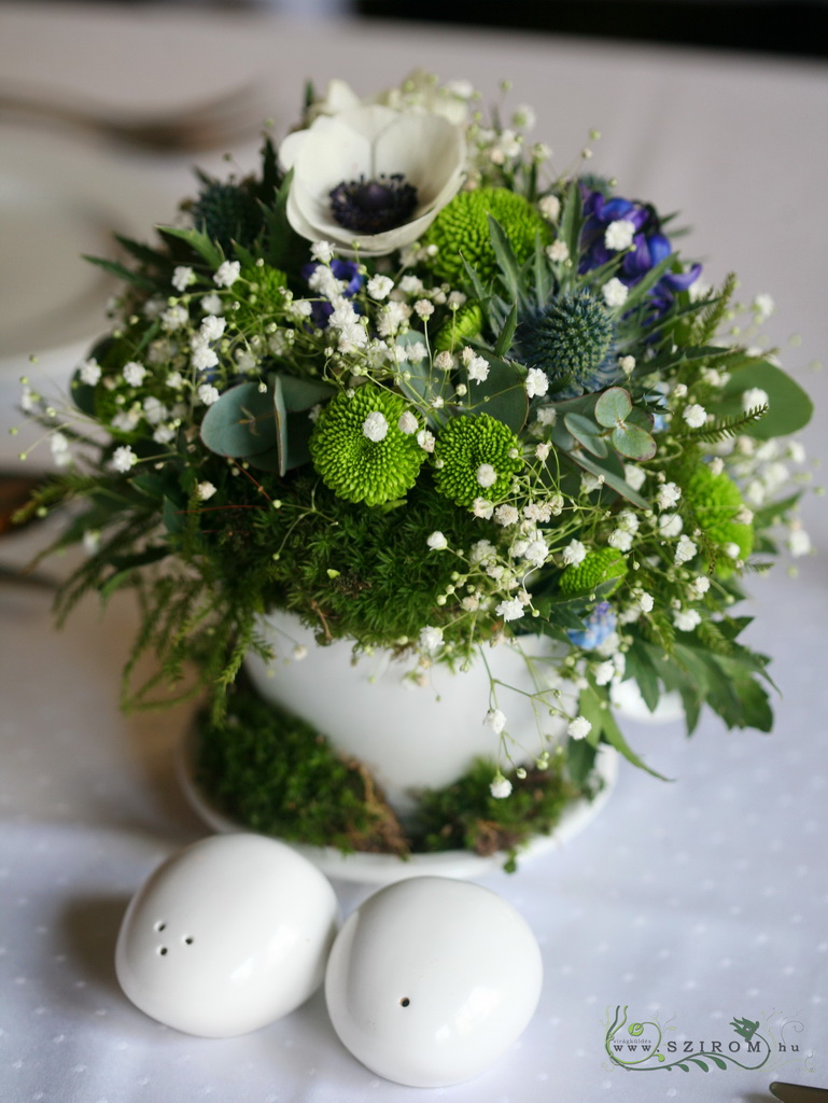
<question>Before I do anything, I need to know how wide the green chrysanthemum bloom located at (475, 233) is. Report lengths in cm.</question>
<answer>4 centimeters.</answer>
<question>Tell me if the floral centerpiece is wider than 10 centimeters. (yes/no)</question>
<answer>Yes.</answer>
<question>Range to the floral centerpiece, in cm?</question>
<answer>46 centimeters.</answer>
